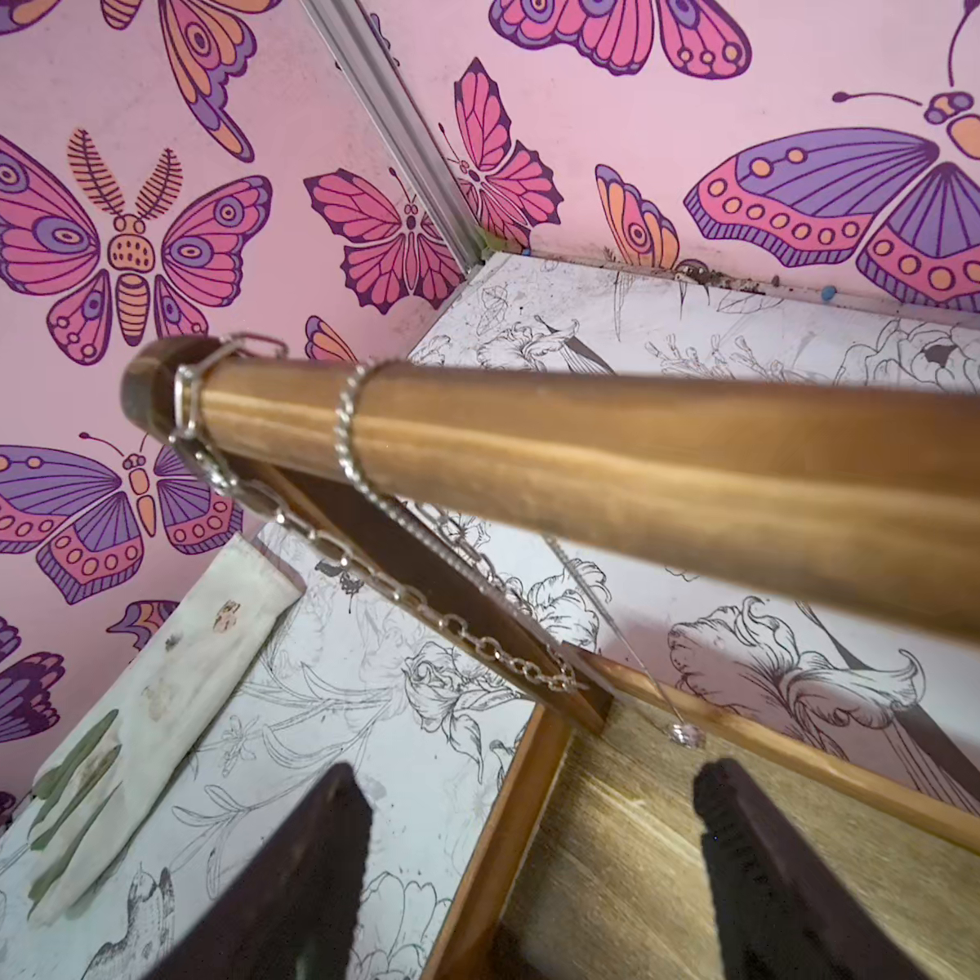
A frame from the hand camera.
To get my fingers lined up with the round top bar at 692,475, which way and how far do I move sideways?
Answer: 1.3cm right.
